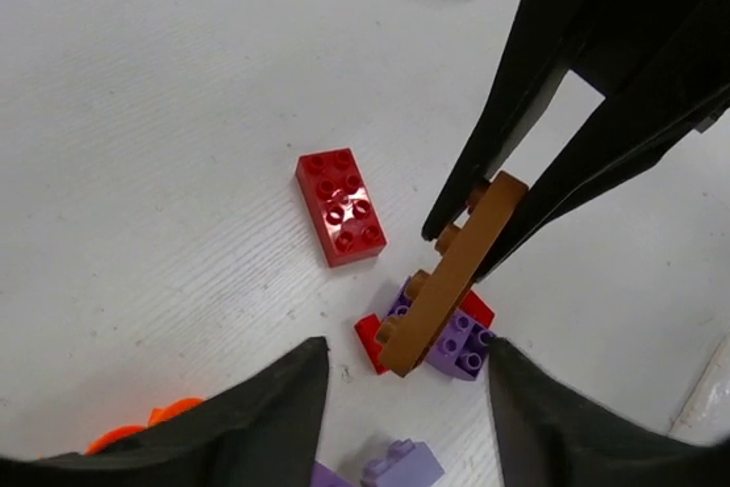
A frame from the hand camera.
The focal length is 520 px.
<question>The long red brick near (341, 207): which way does the purple brick near (457, 341) have to move to get there, right or left?</question>
<answer>left</answer>
<question>Which way does the purple brick near (457, 341) have to go in the picture to reach the long red brick near (341, 207)? Up or down?</question>
<answer>up</answer>
<question>From this view, does the long red brick near (341, 207) appear narrower than 8.3 centimetres?</question>
<answer>yes</answer>
